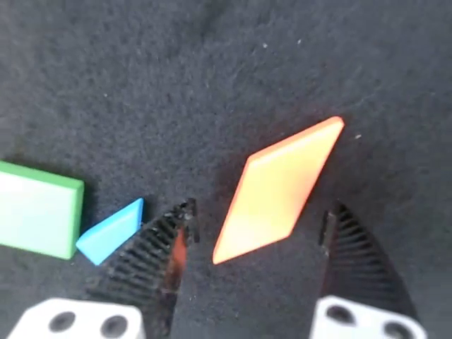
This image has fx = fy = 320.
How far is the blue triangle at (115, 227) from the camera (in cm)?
13.9
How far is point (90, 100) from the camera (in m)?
0.119
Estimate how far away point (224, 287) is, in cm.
15.6
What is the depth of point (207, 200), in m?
0.136
